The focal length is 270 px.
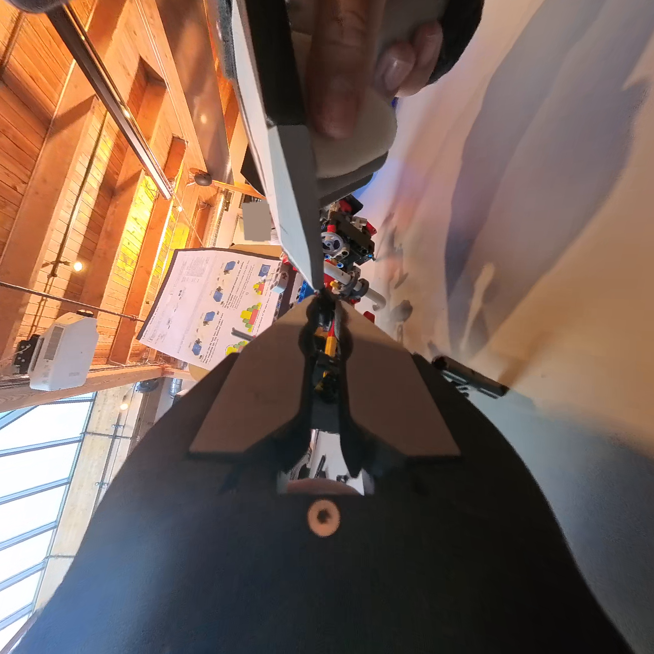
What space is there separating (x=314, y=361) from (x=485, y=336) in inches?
3.80

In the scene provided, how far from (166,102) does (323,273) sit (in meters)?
6.723

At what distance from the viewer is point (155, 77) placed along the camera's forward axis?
4.419 metres

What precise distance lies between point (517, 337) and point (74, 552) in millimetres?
7595

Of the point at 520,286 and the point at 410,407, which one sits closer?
the point at 410,407

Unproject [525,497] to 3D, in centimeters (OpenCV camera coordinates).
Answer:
(4.1, 3.5, 5.7)

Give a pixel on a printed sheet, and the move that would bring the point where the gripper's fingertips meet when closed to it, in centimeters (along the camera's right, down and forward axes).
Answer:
[212,304], offset (-27.1, -3.8, 50.0)

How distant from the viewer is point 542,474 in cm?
9.4

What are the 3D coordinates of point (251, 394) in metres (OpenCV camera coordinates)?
(-0.022, 0.020, 0.079)

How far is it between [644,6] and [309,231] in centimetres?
13.9

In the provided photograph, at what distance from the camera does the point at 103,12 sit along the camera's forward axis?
314.6 cm

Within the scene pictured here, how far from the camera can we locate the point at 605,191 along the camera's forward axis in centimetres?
9.5

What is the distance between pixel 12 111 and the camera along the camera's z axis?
98.39 inches

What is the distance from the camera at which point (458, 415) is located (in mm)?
74

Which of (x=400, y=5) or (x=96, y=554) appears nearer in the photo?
(x=96, y=554)

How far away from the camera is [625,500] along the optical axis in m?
0.073

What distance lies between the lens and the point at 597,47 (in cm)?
10.9
